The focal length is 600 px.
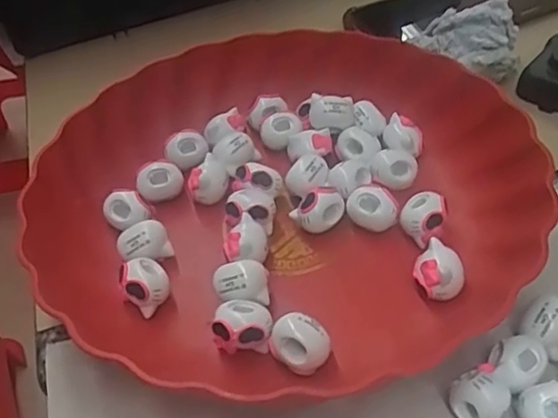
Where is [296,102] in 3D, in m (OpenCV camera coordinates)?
(0.011, -0.066, 0.372)

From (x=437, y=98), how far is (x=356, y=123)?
48 mm

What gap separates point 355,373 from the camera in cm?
27.0

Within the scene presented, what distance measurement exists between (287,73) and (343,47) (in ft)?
0.13

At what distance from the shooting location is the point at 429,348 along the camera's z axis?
0.883 ft

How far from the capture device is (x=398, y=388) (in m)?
0.26

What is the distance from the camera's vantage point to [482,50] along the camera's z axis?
0.38 m

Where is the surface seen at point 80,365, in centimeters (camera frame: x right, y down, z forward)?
(-9.0, 7.1, 27.4)

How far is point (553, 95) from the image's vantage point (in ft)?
1.23

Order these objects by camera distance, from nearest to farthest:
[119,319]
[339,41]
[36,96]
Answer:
[119,319], [339,41], [36,96]

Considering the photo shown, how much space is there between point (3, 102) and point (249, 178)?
61.88 inches

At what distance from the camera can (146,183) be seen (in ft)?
1.09

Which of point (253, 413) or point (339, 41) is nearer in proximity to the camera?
point (253, 413)

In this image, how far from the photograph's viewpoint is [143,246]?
0.30 m

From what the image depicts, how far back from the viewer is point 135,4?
534 millimetres

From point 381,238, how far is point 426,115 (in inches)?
3.47

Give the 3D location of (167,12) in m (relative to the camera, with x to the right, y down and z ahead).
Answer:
(-0.095, -0.167, 0.510)

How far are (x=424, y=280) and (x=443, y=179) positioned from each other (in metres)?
0.08

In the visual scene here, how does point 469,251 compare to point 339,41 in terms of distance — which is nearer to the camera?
point 469,251

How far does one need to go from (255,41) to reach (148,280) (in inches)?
6.91

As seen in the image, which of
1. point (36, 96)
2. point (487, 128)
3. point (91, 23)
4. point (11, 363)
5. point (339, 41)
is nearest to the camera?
point (487, 128)

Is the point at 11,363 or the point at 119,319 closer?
the point at 119,319

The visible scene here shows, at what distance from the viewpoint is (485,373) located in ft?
0.76
